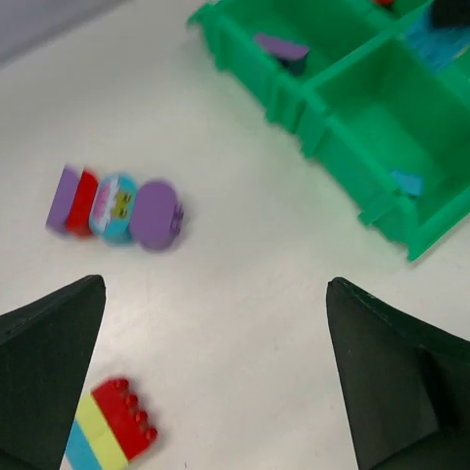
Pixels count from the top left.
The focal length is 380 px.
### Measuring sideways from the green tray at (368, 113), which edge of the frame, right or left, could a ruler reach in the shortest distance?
Right.

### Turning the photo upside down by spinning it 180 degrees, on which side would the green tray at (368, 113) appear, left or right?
Left.

